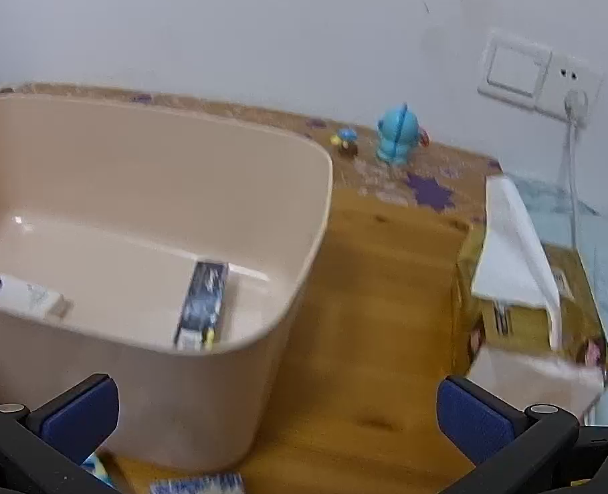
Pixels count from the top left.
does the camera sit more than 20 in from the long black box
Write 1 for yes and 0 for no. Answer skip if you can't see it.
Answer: 0
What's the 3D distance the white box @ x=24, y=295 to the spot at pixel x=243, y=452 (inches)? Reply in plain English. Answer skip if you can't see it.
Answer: Somewhere around 7.5 in.
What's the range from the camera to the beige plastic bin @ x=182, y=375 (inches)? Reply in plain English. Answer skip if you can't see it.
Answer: Somewhere near 6.9 in.
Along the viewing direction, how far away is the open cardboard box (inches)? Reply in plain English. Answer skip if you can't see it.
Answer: skip
